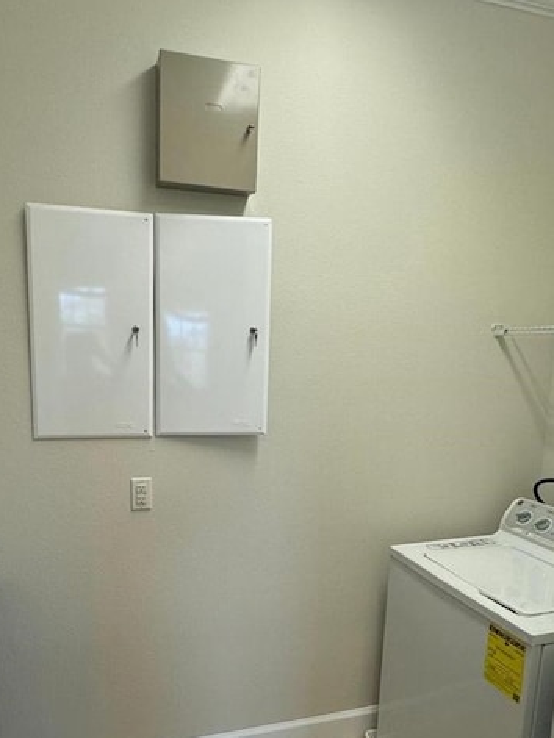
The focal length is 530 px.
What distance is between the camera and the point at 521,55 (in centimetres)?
216

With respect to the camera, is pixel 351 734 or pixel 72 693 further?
pixel 351 734

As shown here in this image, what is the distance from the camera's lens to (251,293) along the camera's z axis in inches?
69.0

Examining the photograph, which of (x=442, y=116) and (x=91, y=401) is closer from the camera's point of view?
(x=91, y=401)

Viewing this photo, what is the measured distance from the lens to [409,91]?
1.99 meters

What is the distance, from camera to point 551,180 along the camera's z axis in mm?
2226

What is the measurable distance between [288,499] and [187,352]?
2.09 ft

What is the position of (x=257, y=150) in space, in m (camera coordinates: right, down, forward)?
(-0.07, -0.65, 1.73)

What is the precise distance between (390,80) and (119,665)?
2.17 metres

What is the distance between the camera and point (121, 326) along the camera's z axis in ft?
5.29

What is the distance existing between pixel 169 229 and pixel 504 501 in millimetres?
1668

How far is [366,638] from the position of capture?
1.99 m

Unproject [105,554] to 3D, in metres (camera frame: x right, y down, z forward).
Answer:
(-0.56, 0.61, 1.62)

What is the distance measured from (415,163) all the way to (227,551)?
149 centimetres

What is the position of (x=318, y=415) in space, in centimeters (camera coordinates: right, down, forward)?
(14, 18, 188)

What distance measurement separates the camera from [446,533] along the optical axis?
82.7 inches

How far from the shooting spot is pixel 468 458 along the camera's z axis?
6.97ft

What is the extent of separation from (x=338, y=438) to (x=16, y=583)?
1.18 metres

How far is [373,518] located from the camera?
198 centimetres

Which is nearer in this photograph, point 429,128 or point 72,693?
point 72,693

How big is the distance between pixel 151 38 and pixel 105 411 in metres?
1.10
